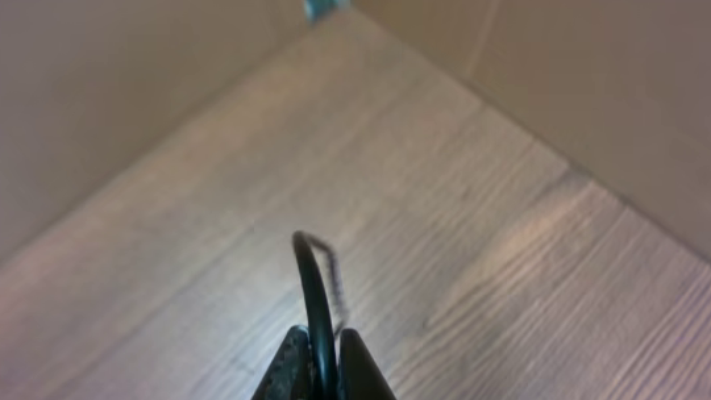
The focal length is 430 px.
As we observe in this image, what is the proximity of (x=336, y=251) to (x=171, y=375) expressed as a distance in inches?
8.18

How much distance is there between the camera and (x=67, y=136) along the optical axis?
42.0 centimetres

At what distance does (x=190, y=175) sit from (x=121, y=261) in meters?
0.123

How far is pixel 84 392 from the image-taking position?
1.359 ft

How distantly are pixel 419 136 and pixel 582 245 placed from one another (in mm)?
214

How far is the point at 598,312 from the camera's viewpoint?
0.440 metres

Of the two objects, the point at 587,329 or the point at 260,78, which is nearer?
the point at 587,329

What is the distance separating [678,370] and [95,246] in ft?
2.015

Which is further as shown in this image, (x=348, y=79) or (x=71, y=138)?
(x=348, y=79)

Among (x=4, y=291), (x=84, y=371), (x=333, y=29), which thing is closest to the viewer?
(x=84, y=371)

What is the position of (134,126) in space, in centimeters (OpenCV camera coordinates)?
(-25.4, -8.4, 47.8)

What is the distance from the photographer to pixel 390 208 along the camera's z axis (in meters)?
0.485

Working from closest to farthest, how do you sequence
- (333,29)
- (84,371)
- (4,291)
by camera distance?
(84,371) → (4,291) → (333,29)

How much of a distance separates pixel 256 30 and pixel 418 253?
333 mm

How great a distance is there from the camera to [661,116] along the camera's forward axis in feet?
1.257

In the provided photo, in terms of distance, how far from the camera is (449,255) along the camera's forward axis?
1.522 ft

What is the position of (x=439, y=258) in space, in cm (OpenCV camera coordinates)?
(8.9, 6.2, 46.3)

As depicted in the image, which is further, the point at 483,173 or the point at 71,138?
the point at 483,173

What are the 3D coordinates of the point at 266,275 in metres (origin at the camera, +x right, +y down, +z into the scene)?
(-0.096, 0.081, 0.457)

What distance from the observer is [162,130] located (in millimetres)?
516

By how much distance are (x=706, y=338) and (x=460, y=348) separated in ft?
0.777

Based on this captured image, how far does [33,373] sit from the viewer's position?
1.381ft

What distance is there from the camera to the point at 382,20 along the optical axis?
0.578 meters
